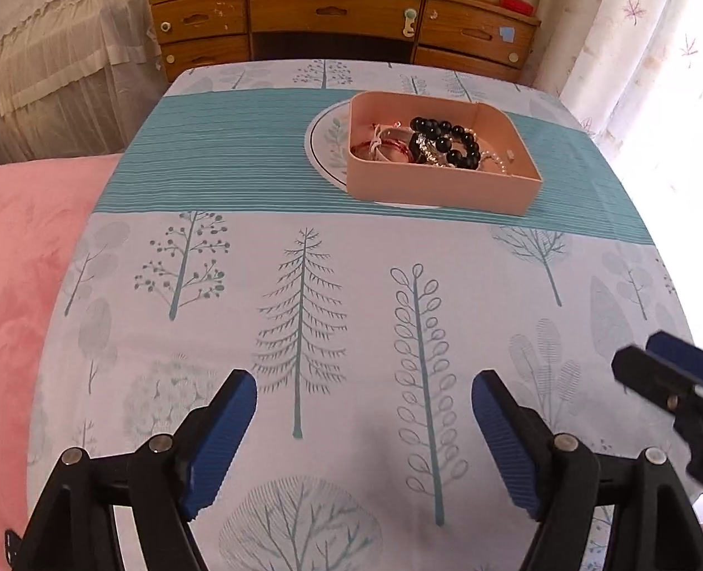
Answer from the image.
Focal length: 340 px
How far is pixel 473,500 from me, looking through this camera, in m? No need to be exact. 0.18 metres
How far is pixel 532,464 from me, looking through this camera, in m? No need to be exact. 0.07 metres
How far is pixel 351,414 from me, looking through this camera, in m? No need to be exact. 0.21 metres
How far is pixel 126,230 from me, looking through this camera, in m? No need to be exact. 0.27 metres
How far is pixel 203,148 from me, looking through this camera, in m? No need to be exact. 0.33 metres
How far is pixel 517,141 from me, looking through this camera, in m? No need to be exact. 0.30 metres
